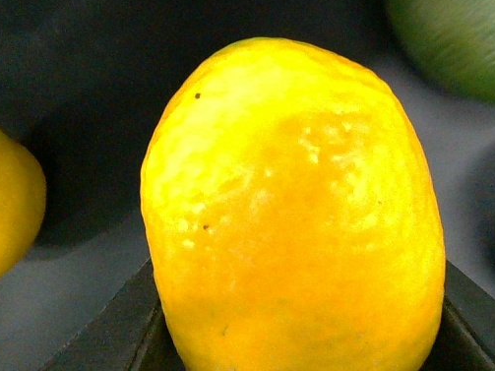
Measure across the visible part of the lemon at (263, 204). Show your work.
True size ≈ 5.3 cm
Edge pixels: (141, 204), (437, 204)
Size in pixels = 437 - 141 = 296 px
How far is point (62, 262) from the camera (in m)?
0.227
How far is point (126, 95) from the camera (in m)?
0.228
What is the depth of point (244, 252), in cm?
5.9
